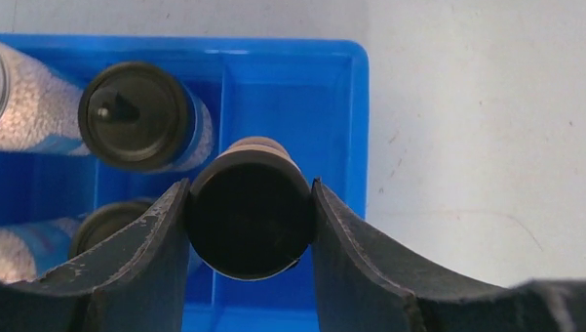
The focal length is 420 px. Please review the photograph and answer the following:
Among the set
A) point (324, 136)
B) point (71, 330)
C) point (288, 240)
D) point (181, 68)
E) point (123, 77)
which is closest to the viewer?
point (71, 330)

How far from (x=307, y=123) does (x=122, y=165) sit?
15.7 cm

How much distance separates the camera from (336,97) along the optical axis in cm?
31.3

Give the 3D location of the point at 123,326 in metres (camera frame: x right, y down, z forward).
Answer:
(-0.026, 0.025, 0.065)

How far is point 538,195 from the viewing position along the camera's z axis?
345 mm

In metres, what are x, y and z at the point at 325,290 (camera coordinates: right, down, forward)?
(0.008, 0.034, 0.117)

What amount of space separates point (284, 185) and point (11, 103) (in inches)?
6.33

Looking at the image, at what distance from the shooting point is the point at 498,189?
344 mm

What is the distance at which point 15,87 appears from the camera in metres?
0.201

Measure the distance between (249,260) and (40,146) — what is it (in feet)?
0.627

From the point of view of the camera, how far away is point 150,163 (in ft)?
0.740

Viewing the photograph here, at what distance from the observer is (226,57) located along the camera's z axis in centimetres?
26.4

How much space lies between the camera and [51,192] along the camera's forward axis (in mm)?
328

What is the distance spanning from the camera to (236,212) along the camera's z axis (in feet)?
0.421

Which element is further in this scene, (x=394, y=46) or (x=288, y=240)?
(x=394, y=46)

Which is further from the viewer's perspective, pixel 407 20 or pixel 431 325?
pixel 407 20

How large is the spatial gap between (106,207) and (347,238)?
17.0 centimetres

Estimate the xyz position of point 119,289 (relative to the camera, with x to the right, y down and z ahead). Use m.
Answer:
(-0.026, 0.019, 0.062)

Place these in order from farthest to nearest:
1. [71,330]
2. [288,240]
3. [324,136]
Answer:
[324,136] → [288,240] → [71,330]

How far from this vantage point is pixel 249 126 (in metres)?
0.334

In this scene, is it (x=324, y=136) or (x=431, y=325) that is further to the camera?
(x=324, y=136)

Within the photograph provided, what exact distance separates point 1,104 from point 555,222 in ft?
1.263

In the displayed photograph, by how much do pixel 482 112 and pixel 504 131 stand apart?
23 millimetres
